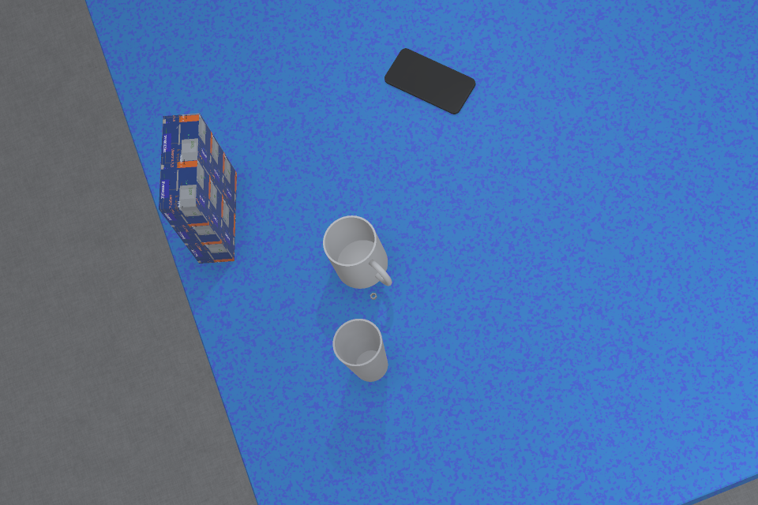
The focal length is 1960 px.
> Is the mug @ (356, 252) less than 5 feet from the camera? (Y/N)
N
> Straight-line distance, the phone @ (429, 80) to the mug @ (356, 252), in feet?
1
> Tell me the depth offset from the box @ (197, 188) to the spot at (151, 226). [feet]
4
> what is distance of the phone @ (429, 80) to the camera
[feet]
11
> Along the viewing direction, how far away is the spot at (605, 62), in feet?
10
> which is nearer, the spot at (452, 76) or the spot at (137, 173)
spot at (452, 76)
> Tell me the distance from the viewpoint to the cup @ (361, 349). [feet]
10
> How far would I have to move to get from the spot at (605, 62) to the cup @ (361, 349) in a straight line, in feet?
2
